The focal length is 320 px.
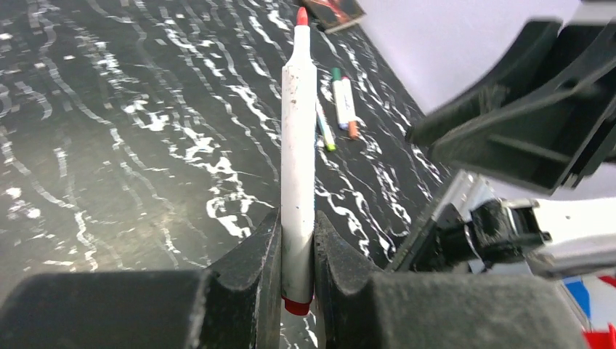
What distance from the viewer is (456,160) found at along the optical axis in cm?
19.2

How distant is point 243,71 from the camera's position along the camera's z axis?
43.6 centimetres

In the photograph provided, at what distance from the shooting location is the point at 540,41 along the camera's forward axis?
0.20 m

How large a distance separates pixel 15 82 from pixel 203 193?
190 mm

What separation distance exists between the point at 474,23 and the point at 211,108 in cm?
53.5

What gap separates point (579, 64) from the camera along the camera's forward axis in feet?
0.57

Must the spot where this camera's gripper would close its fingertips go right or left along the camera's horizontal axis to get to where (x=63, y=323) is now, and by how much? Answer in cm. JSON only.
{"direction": "left", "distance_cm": 2.2}

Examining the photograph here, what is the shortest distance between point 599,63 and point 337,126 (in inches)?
13.95

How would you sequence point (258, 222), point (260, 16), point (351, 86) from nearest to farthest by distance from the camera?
1. point (258, 222)
2. point (260, 16)
3. point (351, 86)

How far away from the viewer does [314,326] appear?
1.133ft

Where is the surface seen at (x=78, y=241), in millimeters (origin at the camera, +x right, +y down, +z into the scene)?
(-185, 53, 256)

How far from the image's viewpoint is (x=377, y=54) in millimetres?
677

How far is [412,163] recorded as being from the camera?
1.929ft

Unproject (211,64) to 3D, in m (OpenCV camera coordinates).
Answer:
(-0.118, -0.148, 0.409)

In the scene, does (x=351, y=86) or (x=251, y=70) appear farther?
(x=351, y=86)

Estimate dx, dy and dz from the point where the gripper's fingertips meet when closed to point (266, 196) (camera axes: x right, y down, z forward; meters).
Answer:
(-0.040, 0.004, 0.228)

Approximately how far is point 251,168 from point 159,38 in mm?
194

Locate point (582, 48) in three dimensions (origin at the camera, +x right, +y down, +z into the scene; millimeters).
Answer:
(166, -76, 184)

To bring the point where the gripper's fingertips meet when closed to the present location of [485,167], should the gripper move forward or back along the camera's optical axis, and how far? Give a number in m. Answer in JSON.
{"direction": "forward", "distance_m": 0.047}

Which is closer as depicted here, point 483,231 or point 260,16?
point 483,231

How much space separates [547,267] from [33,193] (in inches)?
35.20

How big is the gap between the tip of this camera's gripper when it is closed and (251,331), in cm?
9.4

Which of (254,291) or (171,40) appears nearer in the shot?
(254,291)

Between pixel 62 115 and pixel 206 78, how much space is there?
0.16 m

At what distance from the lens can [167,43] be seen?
382mm

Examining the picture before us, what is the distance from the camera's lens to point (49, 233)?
24.7cm

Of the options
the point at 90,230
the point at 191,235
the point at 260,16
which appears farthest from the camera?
the point at 260,16
